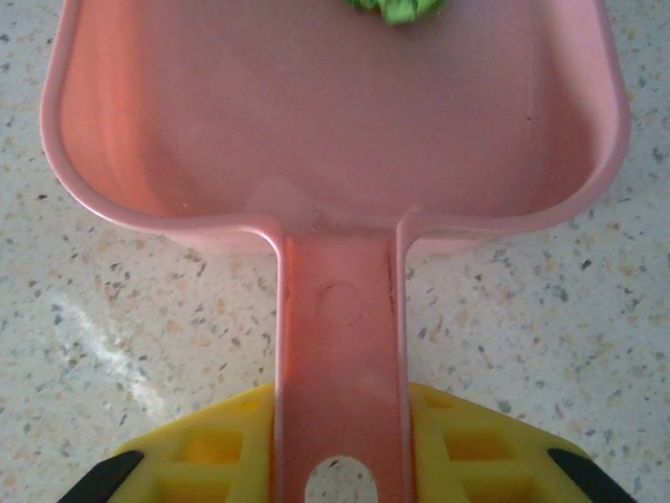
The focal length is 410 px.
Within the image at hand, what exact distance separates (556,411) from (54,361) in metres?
0.143

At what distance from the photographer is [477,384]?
0.116 meters

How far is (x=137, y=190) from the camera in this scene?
0.123 metres

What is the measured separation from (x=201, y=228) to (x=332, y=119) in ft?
0.203

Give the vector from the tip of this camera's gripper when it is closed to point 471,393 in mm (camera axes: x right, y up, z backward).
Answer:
(37, -4, -23)

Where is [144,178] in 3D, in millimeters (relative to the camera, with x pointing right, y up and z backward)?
(-60, 24, -127)

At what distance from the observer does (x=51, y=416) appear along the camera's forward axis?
113mm

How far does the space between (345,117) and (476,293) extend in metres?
0.068

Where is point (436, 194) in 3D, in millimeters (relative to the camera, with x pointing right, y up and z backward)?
(31, 19, -126)

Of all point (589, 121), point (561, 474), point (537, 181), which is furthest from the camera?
point (537, 181)

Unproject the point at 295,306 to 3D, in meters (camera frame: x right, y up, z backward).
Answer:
(-0.009, -0.011, -0.086)

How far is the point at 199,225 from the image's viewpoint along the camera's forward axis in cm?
9.0

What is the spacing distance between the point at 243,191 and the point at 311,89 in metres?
0.040

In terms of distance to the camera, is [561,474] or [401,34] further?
[401,34]

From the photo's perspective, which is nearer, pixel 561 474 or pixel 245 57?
pixel 561 474

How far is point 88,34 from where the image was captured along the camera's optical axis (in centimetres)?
11.1

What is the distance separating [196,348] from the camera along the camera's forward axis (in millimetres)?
116

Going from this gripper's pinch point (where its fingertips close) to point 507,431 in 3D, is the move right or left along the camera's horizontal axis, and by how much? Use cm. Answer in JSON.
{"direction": "right", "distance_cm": 2.8}

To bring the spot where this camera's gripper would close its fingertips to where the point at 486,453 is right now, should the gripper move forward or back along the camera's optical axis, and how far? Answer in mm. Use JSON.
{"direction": "back", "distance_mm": 20}

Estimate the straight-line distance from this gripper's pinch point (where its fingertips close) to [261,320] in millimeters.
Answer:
37

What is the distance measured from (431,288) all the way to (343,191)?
4.0 centimetres

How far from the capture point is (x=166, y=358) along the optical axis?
0.379ft

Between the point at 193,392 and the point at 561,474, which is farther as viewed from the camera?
the point at 193,392

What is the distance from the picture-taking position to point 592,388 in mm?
116

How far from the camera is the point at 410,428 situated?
0.254ft

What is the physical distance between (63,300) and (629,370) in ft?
0.541

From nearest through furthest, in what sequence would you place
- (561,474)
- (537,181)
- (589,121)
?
(561,474), (589,121), (537,181)
